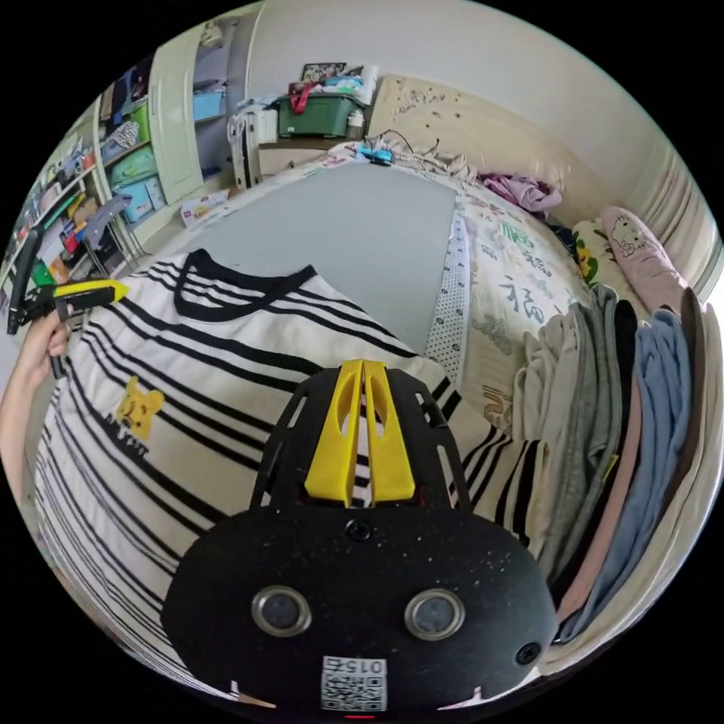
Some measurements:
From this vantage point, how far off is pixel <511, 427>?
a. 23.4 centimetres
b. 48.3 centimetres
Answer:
a
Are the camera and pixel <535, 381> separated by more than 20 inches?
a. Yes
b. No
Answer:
b
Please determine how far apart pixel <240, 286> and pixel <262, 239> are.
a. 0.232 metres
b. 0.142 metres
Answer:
b
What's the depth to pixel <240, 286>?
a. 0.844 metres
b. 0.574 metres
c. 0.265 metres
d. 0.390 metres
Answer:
c
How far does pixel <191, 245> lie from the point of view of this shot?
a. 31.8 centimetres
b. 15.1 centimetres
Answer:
a
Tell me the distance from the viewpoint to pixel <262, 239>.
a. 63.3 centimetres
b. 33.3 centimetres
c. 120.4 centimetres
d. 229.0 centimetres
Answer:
b
